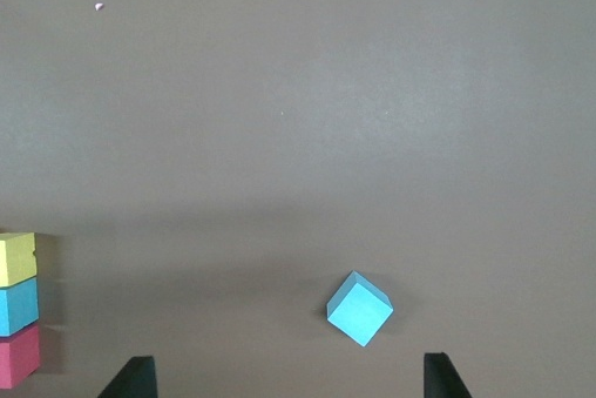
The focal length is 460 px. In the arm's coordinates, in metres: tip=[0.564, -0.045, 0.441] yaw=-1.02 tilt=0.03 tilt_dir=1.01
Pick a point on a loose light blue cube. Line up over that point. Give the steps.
Loose light blue cube: at (359, 310)
Spot straight below the gripper: (315, 210)
Offset right in the image ≈ 0.054 m
Offset up in the image ≈ -0.118 m
Image right, in the arm's axes = (cos(yaw), sin(yaw)) = (cos(-1.02), sin(-1.02)) = (0.523, -0.852)
Image up, in the arm's axes = (-sin(yaw), cos(yaw)) = (0.852, 0.523)
Move = offset right × image right + offset up × image up = 0.054 × (0.523, -0.852) + (-0.118) × (0.852, 0.523) = (-0.072, -0.108) m
New position = tip + move = (0.564, -0.045) + (-0.072, -0.108) = (0.492, -0.153) m
Length of the move = √((-0.072)² + (-0.108)²) = 0.130 m
Already lined up (within 0.02 m)? 0.130 ≥ 0.02, so no
